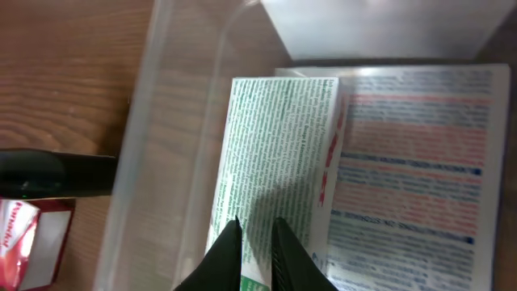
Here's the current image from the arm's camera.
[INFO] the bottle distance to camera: 16.3 cm
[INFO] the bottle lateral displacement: left: 13.5 cm
